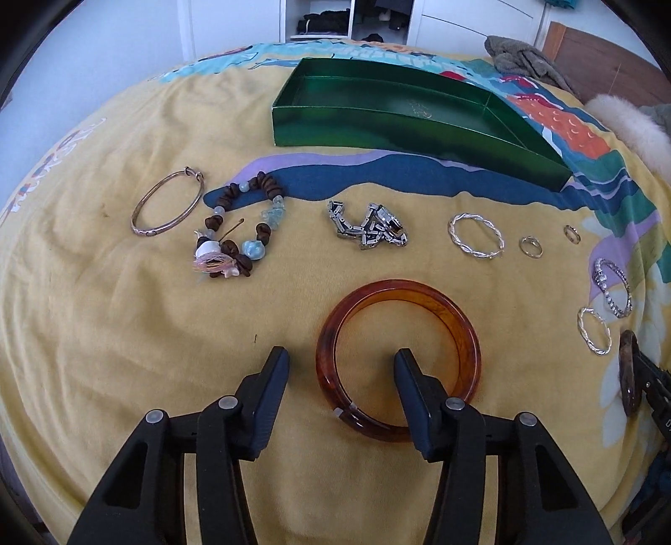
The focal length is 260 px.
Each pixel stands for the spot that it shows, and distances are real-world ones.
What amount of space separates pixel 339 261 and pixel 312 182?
6.3cm

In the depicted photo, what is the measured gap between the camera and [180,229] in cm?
14.1

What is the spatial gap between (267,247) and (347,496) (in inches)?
4.96

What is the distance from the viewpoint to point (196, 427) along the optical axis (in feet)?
0.199

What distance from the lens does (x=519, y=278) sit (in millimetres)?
134

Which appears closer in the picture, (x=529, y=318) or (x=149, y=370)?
(x=149, y=370)

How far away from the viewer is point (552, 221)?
169 mm

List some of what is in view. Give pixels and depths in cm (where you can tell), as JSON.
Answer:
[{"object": "amber bangle", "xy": [469, 342]}, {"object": "green tray", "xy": [378, 130], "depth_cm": 16.7}, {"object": "beaded bracelet", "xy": [243, 231]}, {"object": "yellow bedspread", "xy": [126, 336], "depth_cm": 10.2}, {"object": "twisted silver bangle", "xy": [476, 235]}, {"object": "metal link bracelet", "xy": [369, 227]}]

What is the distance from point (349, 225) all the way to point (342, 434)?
0.105m

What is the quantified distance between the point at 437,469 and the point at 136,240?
0.716 ft

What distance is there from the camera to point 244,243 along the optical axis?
127 millimetres

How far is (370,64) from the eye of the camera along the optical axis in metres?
0.264

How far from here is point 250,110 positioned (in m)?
0.216

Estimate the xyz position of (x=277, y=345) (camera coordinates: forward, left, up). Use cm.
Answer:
(10.8, 2.8, -2.6)

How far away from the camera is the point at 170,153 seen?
0.183 m

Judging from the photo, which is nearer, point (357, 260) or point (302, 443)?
point (302, 443)

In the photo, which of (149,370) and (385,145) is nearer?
(149,370)

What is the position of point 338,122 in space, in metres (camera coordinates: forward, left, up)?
(0.161, 0.002, 0.119)
